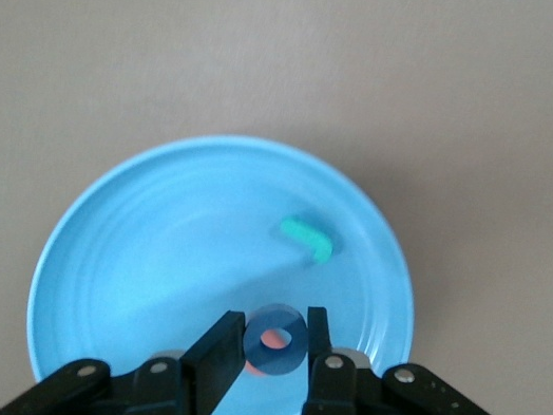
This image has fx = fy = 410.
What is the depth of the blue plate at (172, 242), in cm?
20.6
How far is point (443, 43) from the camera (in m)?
0.23
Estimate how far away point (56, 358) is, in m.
0.21
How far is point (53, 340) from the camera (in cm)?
21.0
